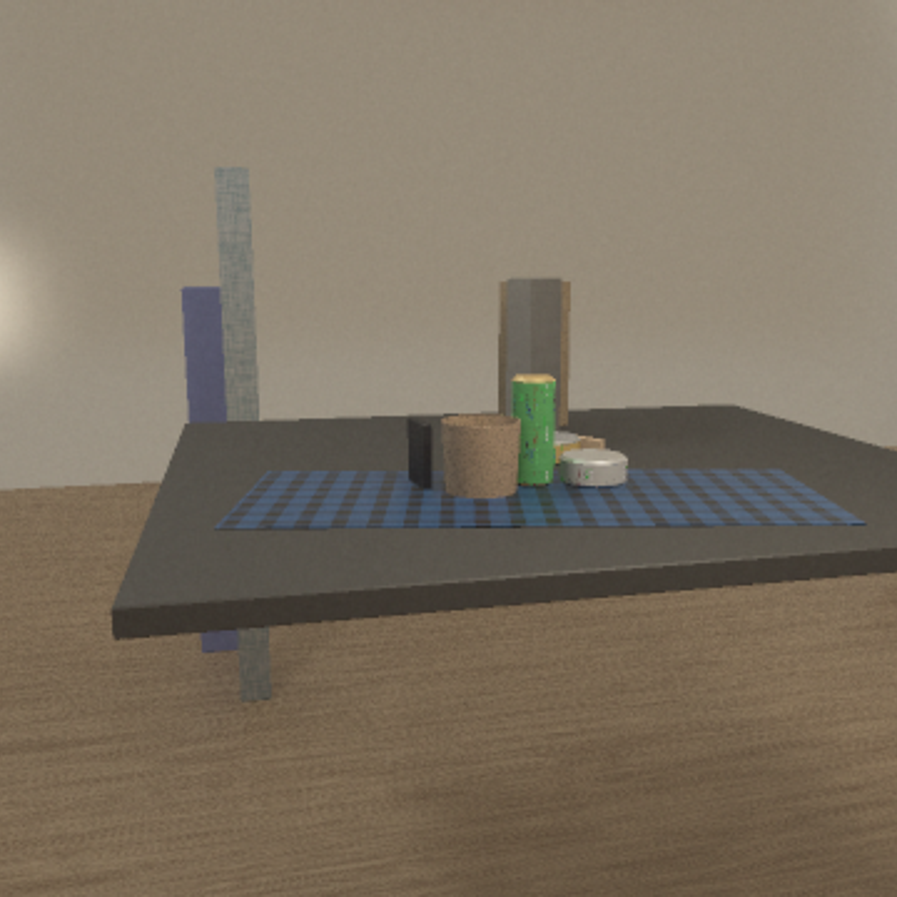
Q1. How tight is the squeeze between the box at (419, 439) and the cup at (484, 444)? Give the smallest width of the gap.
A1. 13 millimeters

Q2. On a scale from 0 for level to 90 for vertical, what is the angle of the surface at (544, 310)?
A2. 90°

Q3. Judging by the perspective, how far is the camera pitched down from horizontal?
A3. 11°

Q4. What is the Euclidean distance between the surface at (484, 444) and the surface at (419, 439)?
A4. 97 millimeters

